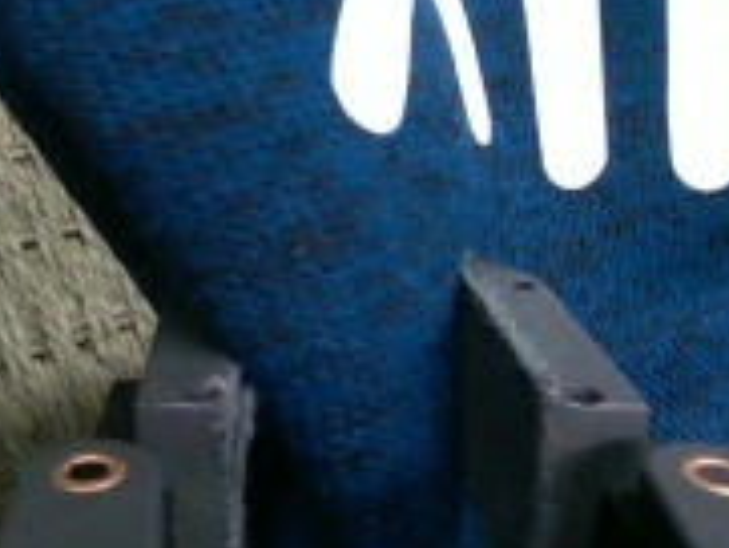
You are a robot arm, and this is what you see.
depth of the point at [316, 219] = 8cm
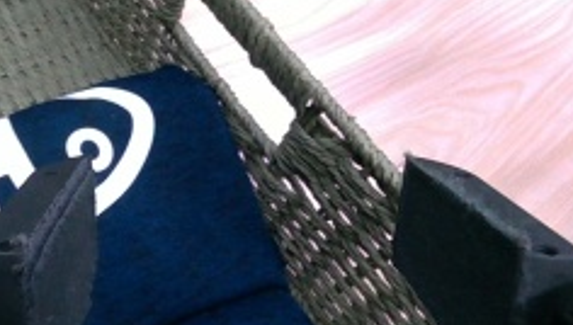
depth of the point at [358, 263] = 22cm
